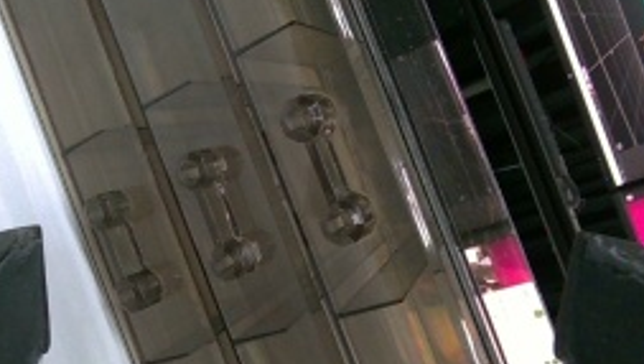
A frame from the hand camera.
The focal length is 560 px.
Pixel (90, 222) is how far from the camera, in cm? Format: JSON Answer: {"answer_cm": 15.1}
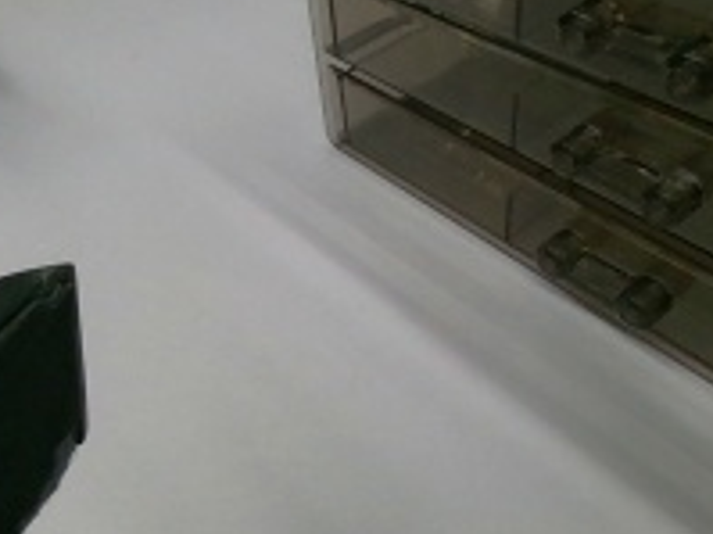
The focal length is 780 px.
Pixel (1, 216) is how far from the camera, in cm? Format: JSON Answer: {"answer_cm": 27.6}
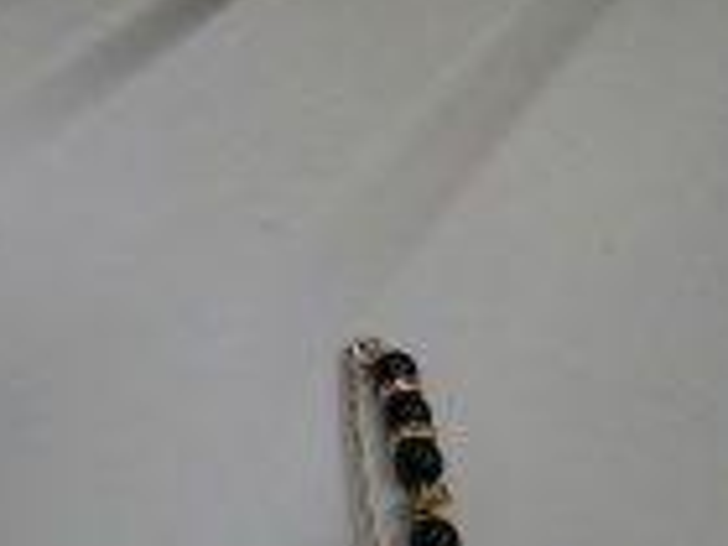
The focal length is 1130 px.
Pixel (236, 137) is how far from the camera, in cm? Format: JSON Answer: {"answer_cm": 22.9}
